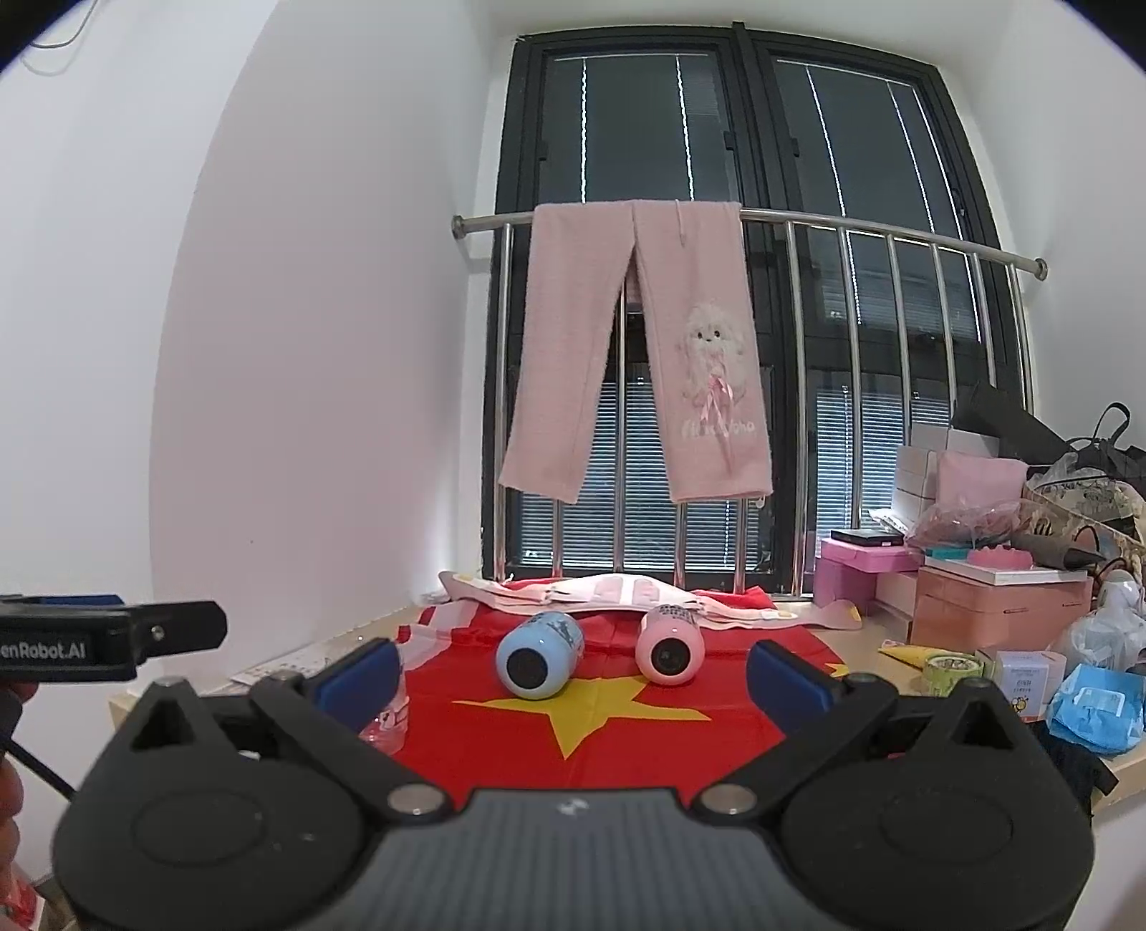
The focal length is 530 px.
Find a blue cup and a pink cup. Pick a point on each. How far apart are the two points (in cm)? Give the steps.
Blue cup: pixel (538, 654), depth ≈ 54.1 cm
Pink cup: pixel (670, 644), depth ≈ 58.7 cm
Gap across the image ≈ 14.6 cm
Depth gap = 58.7 - 54.1 = 4.6 cm
Distance = √(gap across the image² + depth gap²) = √(14.6² + 4.6²) = 15.3 cm
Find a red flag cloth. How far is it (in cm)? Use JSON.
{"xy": [614, 728], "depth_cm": 47.5}
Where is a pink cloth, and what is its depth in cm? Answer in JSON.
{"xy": [686, 247], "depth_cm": 101.7}
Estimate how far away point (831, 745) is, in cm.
6.5
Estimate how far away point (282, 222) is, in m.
0.547
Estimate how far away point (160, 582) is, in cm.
41.6
